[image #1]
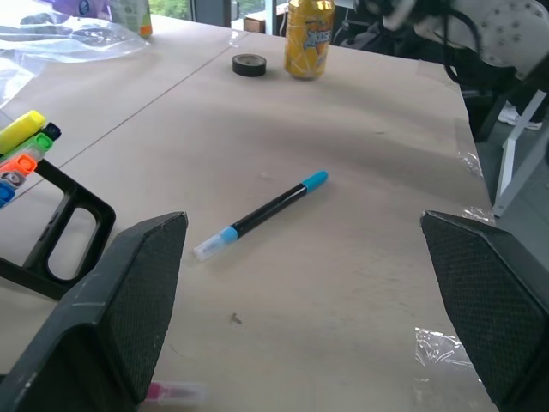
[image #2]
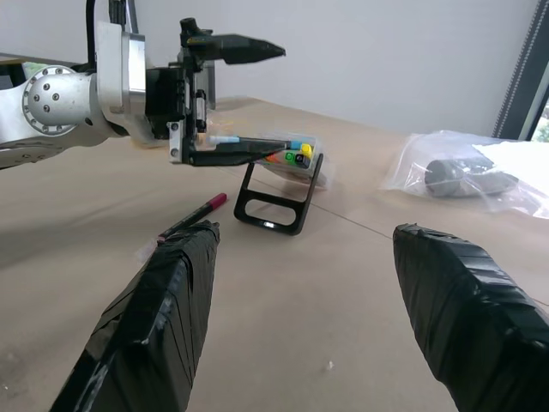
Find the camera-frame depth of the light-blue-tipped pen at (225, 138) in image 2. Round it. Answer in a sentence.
The light-blue-tipped pen at (225, 138) in image 2 appears at a camera distance of 27 cm.

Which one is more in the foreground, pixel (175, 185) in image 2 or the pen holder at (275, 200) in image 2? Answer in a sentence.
When pixel (175, 185) in image 2 and the pen holder at (275, 200) in image 2 are compared by distance to the camera, the closer is the pen holder at (275, 200) in image 2.

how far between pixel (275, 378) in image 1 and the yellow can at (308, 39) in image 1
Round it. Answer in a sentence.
The distance of pixel (275, 378) in image 1 from the yellow can at (308, 39) in image 1 is about 44 cm.

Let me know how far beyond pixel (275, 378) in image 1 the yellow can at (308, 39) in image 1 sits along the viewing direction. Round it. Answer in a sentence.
With pixel (275, 378) in image 1 set to zero depth, the yellow can at (308, 39) in image 1 sits at 29 cm.

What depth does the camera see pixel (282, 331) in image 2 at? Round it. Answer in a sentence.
In camera coordinates, pixel (282, 331) in image 2 has a depth of 24 cm.

